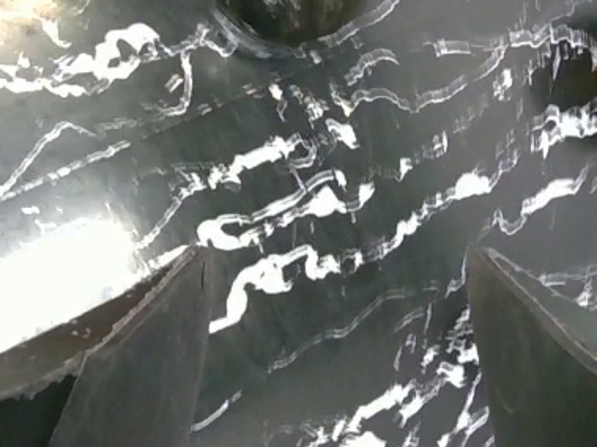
(1) Looking at this photo, what's the depth of the surface at (175,93)?
a. 0.775 m
b. 1.533 m
c. 0.392 m
d. 0.198 m
Solution: c
(2) Could you estimate how far the surface at (383,317) is from the camera?
a. 0.205 m
b. 0.433 m
Solution: b
(3) Depth of the surface at (410,288) from the viewer?
a. 0.205 m
b. 0.299 m
c. 0.141 m
d. 0.436 m
Solution: d
